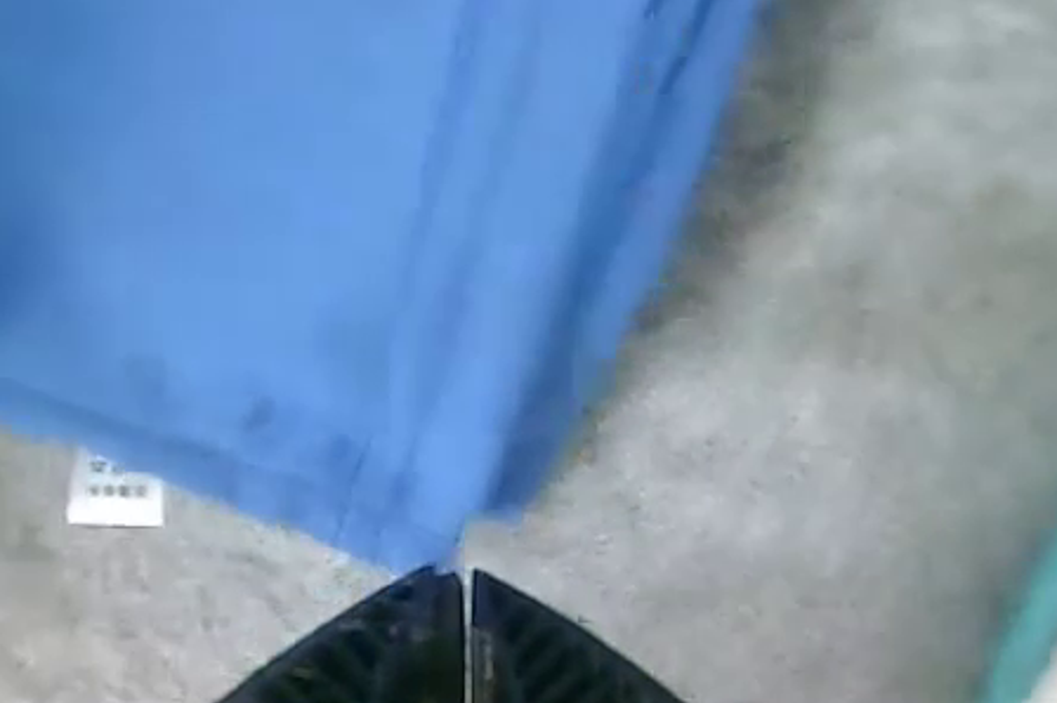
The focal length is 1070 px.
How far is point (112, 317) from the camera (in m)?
0.175
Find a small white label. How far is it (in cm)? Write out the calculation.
Pixel: (112, 489)
Endpoints: (67, 489), (163, 489)
Apparent size = 163 - 67 = 96 px
Actual size ≈ 1.8 cm
Depth = focal length * actual size / apparent size = 1070 * 1.8 / 96 = 20.1 cm
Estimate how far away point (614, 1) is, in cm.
13.6
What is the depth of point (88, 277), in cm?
17.2
